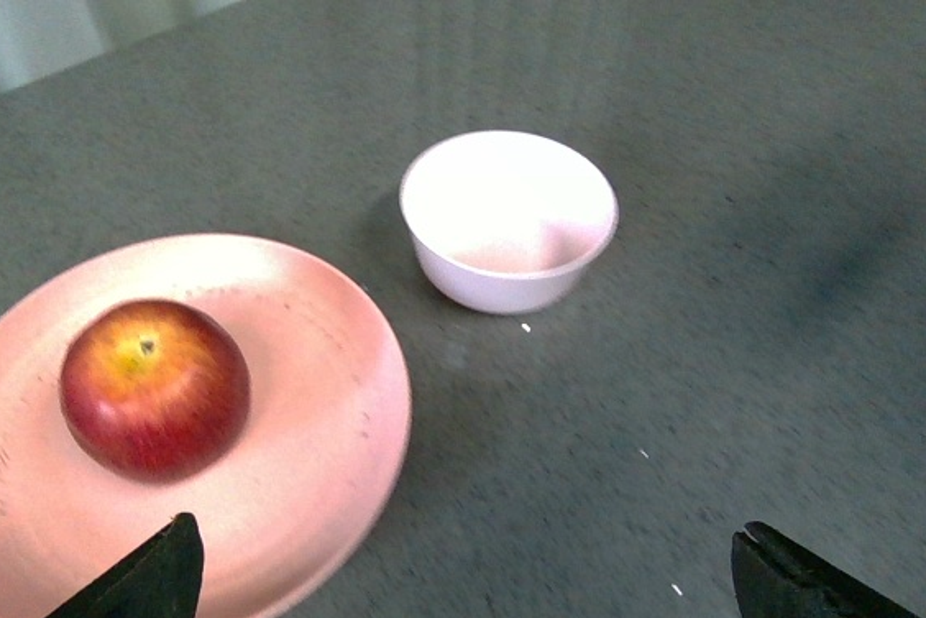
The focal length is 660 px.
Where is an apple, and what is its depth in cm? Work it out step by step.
Pixel: (151, 377)
Edge pixels: (89, 324), (219, 454)
Size in pixels = √((219 - 89)² + (454 - 324)²) = 184 px
Real size ≈ 7.5 cm
Distance = focal length × real size / size in pixels = 660 × 7.5 / 184 = 26.9 cm
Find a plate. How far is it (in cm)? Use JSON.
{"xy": [25, 516], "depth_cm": 29.7}
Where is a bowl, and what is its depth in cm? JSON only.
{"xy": [509, 212], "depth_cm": 40.7}
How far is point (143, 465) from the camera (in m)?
0.27
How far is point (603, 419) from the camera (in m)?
0.33
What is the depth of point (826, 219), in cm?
41.5
